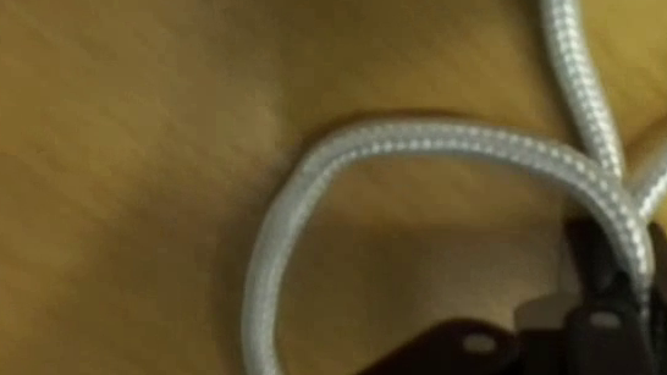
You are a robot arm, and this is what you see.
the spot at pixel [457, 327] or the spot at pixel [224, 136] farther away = The spot at pixel [224, 136].
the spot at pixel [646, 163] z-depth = 158 millimetres.
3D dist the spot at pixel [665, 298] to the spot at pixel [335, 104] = 65 millimetres.
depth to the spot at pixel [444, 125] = 157 millimetres.
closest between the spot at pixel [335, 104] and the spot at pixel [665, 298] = The spot at pixel [665, 298].
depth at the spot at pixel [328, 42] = 154 millimetres.
